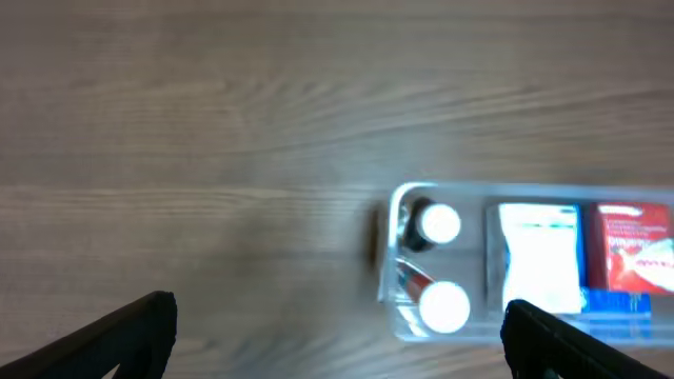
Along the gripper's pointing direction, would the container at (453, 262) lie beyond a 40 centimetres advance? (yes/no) No.
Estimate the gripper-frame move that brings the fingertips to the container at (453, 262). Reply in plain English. The fingertips will meet the container at (453, 262) after a gripper-frame move of 129 millimetres right, 169 millimetres down and 238 millimetres forward.
